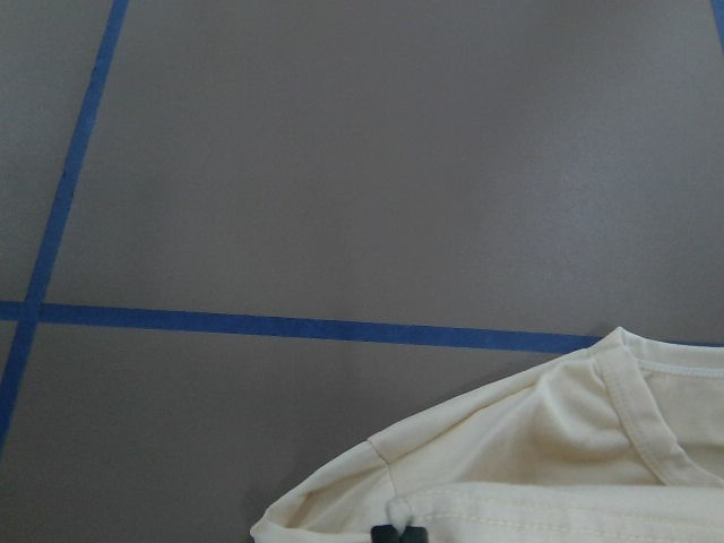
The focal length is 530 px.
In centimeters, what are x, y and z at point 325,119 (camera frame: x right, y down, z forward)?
(-2.2, -9.2, 31.1)

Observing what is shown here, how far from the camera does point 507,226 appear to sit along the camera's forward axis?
0.945ft

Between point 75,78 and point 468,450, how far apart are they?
0.31 m

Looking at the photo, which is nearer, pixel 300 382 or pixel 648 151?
pixel 300 382

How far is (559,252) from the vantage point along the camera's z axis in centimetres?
28.3

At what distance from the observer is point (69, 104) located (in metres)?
0.31

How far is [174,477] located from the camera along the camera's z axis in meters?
0.24

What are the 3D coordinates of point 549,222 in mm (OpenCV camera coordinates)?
(103, -29, 289)

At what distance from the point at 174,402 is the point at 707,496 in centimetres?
23.9

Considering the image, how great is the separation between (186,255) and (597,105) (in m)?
0.26

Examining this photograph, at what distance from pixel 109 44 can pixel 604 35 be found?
315 millimetres

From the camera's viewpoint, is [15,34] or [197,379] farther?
[15,34]

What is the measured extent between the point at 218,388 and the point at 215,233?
83mm

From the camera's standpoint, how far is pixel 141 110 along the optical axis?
31.1 cm

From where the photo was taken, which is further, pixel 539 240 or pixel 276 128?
pixel 276 128

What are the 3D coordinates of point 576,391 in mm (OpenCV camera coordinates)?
(101, 55, 249)

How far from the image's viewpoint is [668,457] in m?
0.24

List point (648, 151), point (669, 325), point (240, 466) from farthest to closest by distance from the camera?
point (648, 151), point (669, 325), point (240, 466)

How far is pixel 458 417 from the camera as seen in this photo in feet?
0.81

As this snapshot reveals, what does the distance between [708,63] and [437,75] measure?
174 mm

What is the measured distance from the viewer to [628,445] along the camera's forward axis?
246 mm

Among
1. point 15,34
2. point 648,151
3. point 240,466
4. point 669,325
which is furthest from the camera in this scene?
point 15,34

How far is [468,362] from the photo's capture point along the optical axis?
0.858 feet
